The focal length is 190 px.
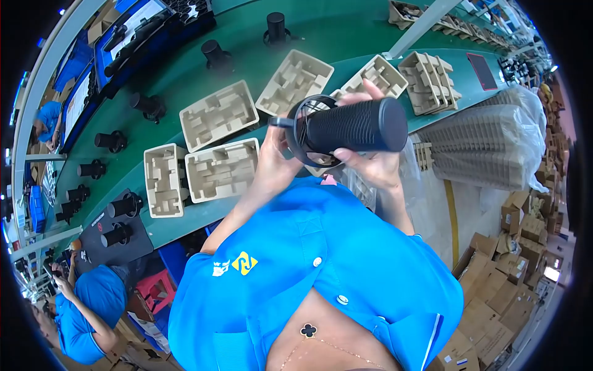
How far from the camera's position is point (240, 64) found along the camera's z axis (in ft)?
2.081

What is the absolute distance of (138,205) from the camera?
1.781 feet

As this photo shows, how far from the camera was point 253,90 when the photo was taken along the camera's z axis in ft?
2.236

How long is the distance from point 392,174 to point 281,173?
157mm

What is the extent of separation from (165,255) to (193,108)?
1096 mm

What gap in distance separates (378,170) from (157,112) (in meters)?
0.706

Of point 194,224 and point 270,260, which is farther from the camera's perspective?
point 194,224

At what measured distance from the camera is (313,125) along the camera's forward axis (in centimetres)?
23.3

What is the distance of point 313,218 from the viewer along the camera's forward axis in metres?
0.222

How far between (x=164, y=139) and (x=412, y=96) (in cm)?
95.5

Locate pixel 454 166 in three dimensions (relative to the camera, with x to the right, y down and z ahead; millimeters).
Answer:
(1268, -176, 1068)

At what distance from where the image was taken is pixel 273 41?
1.655 feet

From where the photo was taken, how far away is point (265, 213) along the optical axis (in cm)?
24.9

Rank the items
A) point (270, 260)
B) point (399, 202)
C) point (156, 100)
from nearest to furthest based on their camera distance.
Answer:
point (270, 260) → point (399, 202) → point (156, 100)

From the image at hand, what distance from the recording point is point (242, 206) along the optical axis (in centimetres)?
29.9

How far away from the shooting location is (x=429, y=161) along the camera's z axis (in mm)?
1253

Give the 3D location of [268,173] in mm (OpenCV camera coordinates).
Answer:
(-36, -22, 276)

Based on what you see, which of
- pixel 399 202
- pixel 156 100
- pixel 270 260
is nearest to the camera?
pixel 270 260

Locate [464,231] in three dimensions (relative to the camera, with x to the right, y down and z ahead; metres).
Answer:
(1.908, 0.478, 1.405)

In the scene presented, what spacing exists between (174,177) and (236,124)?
24.5 cm

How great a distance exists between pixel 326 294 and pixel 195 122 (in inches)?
23.15
